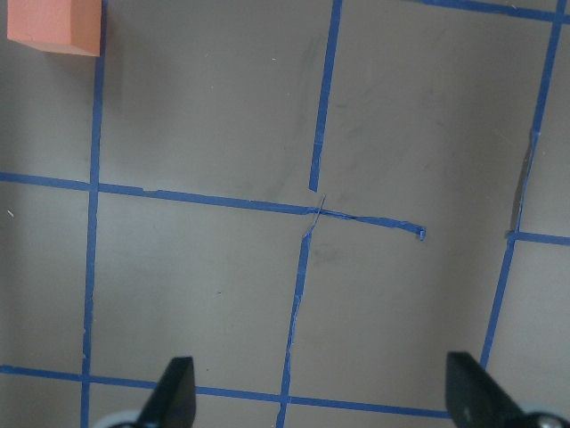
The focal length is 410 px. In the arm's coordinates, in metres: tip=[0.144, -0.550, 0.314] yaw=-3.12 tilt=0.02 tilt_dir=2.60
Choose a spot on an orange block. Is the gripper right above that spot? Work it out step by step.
Orange block: pixel (52, 26)
Where the gripper would land: (294, 233)
Gap right in the image ≈ -0.221 m
Gap up in the image ≈ 0.210 m
Image right, in the arm's axes = (cos(yaw), sin(yaw)) = (cos(-3.12), sin(-3.12)) = (-1.000, -0.022)
Image up, in the arm's axes = (-sin(yaw), cos(yaw)) = (0.022, -1.000)
Move = gap right * image right + gap up * image up = -0.221 * (-1.000, -0.022) + 0.210 * (0.022, -1.000) = (0.226, -0.205) m
Goal = tip + move = (0.144, -0.550) + (0.226, -0.205) = (0.370, -0.755) m
Distance to move = sqrt(0.226^2 + (-0.205)^2) = 0.305 m
Lined up (within 0.02 m)? 0.305 >= 0.02, so no
